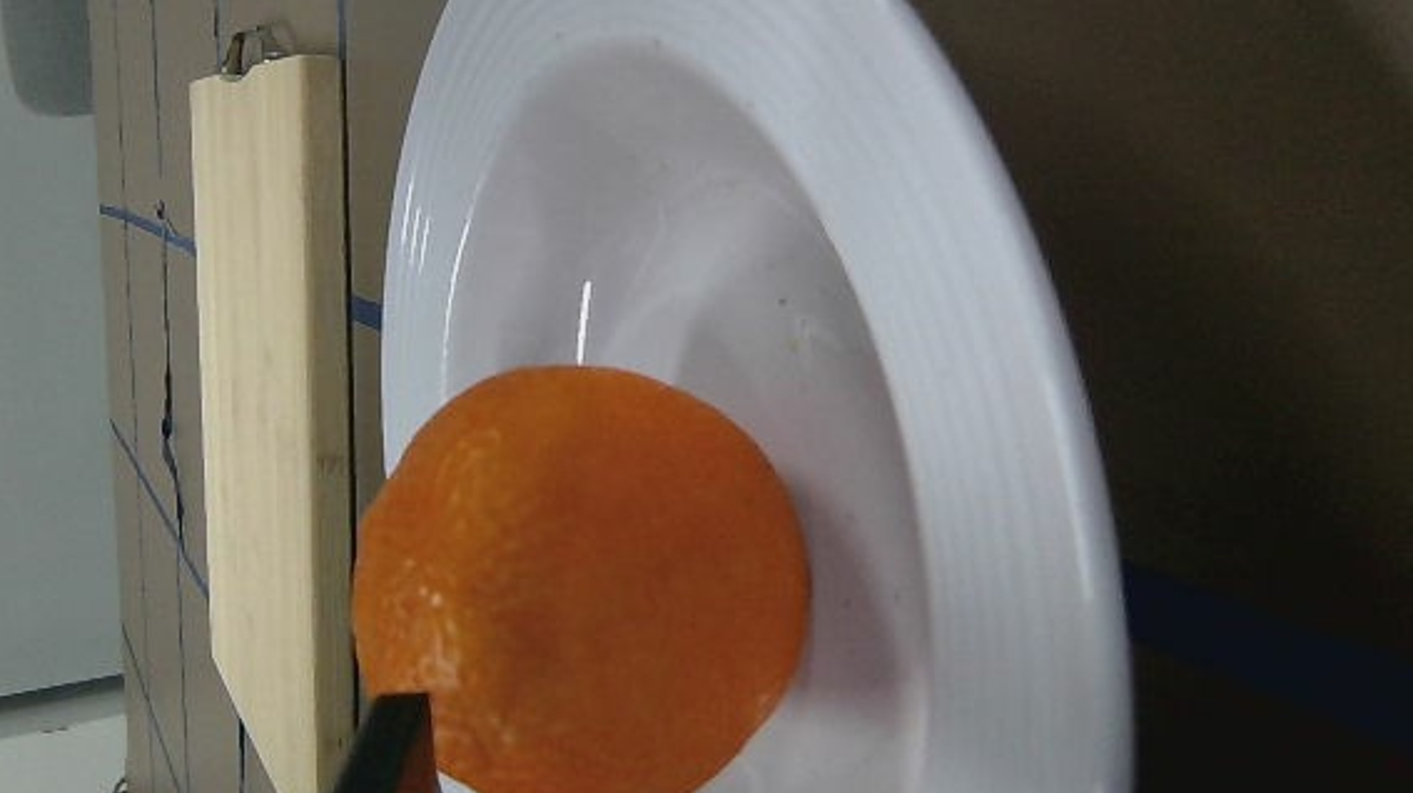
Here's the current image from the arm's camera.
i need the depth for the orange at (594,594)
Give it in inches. 6.2 in.
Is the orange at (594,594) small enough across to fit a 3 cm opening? Nope.
